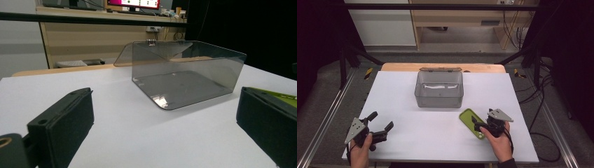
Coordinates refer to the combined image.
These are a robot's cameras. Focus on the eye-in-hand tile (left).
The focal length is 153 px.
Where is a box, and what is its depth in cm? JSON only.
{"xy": [185, 73], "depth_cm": 26.8}
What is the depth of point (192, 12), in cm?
160.7
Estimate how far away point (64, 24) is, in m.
1.206
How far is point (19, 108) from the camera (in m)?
0.260
